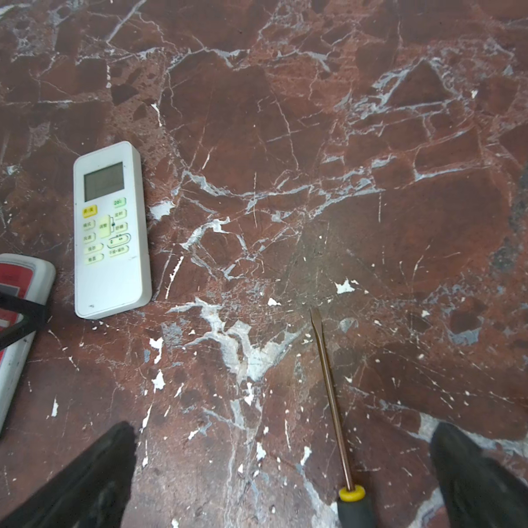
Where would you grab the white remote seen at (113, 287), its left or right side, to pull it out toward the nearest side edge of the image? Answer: left
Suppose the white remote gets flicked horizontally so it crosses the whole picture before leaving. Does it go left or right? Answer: right
